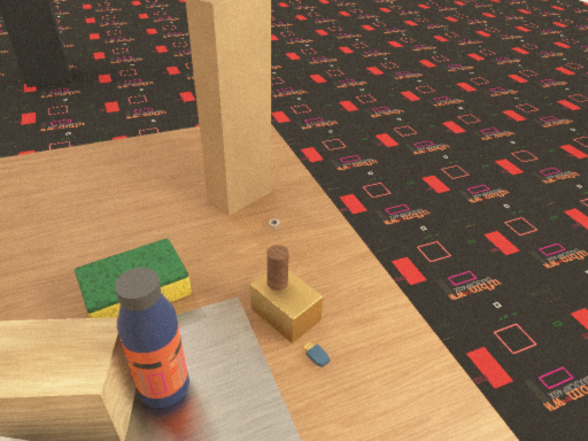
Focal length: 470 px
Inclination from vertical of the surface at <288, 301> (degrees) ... 90 deg
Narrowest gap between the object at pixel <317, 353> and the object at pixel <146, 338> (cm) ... 10.9 cm
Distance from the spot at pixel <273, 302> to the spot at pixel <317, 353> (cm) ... 6.2 cm
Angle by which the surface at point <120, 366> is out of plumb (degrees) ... 0 deg
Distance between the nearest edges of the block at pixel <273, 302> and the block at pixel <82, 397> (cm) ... 12.3 cm
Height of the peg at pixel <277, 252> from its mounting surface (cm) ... 4.1 cm
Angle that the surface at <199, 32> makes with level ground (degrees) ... 90 deg
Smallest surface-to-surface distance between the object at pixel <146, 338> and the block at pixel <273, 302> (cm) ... 9.1 cm
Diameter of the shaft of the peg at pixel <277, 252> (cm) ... 2.1 cm
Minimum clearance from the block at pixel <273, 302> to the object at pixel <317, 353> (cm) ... 1.1 cm
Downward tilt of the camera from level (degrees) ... 39 deg
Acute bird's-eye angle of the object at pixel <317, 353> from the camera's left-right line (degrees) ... 50 deg
